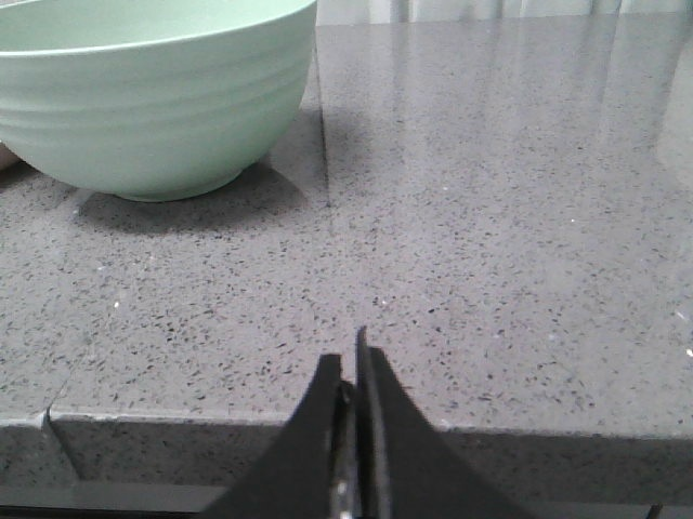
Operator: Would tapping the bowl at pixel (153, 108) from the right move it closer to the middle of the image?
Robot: No
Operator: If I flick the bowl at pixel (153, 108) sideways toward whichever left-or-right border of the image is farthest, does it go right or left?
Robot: Right
